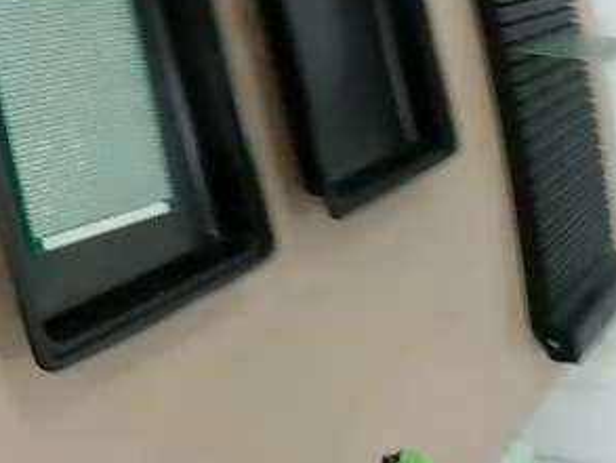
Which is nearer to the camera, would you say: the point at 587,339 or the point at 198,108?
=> The point at 198,108.
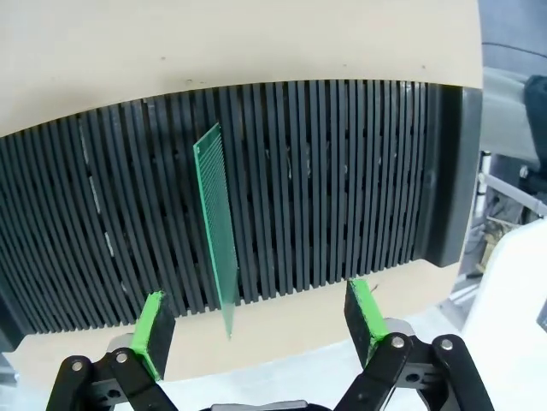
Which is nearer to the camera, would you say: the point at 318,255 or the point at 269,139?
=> The point at 269,139.
